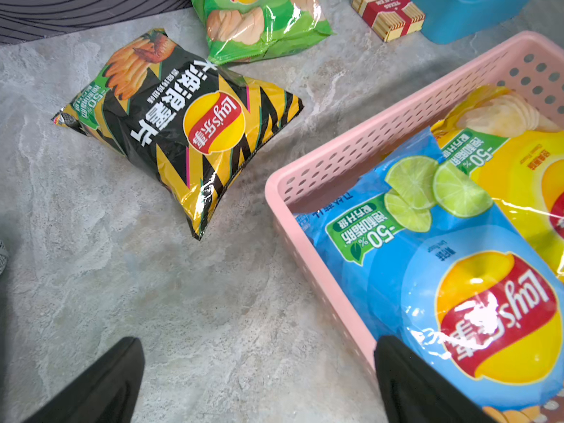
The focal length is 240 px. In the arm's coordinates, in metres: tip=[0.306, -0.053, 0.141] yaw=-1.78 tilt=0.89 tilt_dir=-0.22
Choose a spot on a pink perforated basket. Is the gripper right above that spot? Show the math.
Pink perforated basket: at (329, 159)
Where the gripper would land: (257, 335)
Error right in the image ≈ 0.065 m
Error up in the image ≈ 0.134 m
Image right, in the arm's axes = (cos(yaw), sin(yaw)) = (cos(-1.78), sin(-1.78)) = (-0.208, -0.978)
Image up, in the arm's axes = (-sin(yaw), cos(yaw)) = (0.978, -0.208)
Move = error right × image right + error up × image up = 0.065 × (-0.208, -0.978) + 0.134 × (0.978, -0.208) = (0.118, -0.091) m
Goal = tip + move = (0.306, -0.053) + (0.118, -0.091) = (0.424, -0.144) m
Distance to move = √(0.118² + (-0.091)²) = 0.149 m
Lined up (within 0.02 m)? 0.149 ≥ 0.02, so no
